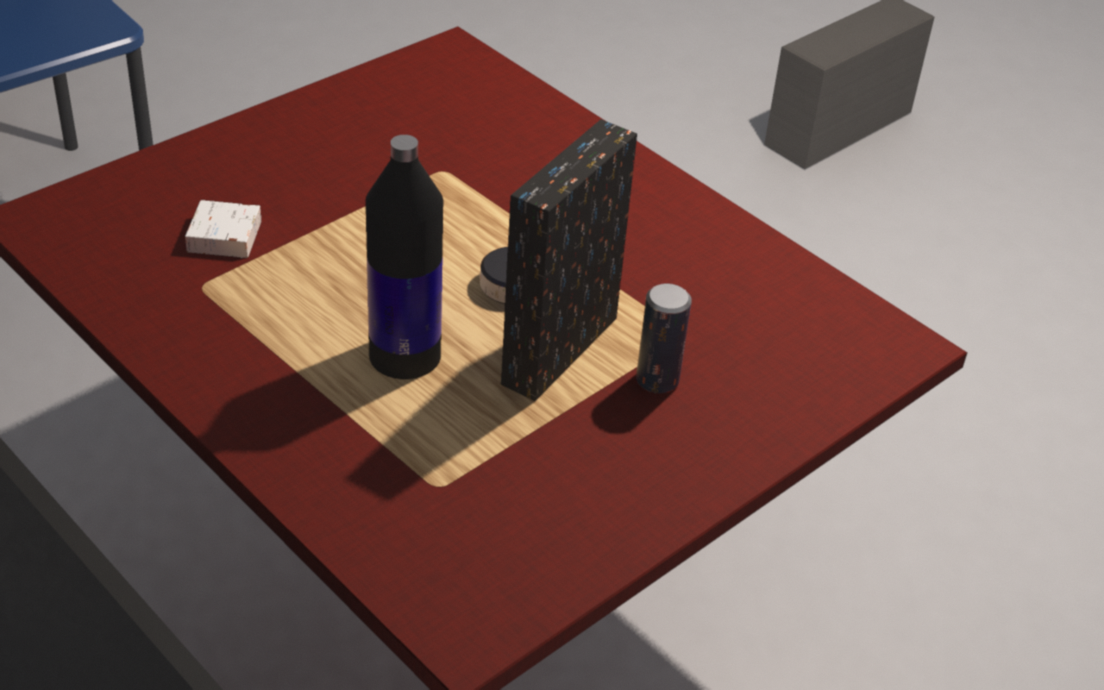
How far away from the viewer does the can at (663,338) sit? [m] 1.83 metres.
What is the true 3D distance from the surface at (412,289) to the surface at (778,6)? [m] 2.43 metres.
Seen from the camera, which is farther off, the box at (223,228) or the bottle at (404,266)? The box.
